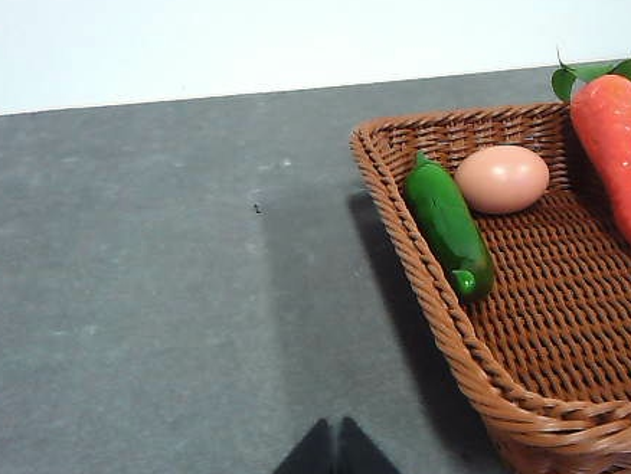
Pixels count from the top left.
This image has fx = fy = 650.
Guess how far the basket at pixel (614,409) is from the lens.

roughly 19.5 centimeters

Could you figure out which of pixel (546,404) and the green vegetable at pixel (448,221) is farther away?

the green vegetable at pixel (448,221)

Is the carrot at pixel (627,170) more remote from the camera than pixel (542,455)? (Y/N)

Y

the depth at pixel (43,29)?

roughly 67.8 centimeters

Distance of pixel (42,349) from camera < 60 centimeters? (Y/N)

Y

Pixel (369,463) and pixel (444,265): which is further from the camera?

pixel (444,265)

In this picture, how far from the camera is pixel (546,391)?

roughly 28.3 centimeters

